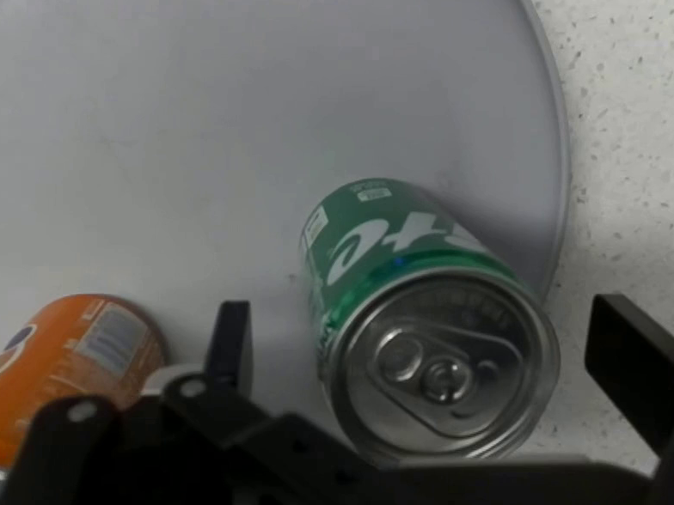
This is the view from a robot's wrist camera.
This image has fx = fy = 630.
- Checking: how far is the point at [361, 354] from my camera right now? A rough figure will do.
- 6 in
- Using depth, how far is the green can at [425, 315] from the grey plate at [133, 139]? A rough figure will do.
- 5 in
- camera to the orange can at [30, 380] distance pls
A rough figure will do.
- 7 in
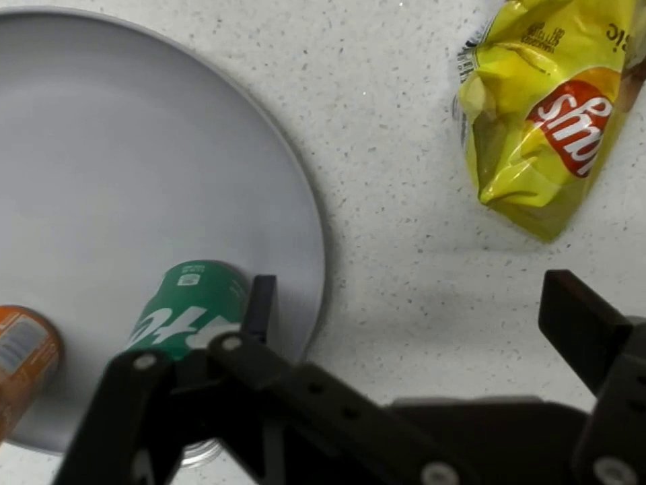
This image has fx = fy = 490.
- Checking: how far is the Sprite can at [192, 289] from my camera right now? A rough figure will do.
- 10 in
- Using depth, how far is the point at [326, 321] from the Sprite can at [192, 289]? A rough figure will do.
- 4 in
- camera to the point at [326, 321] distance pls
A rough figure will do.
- 12 in
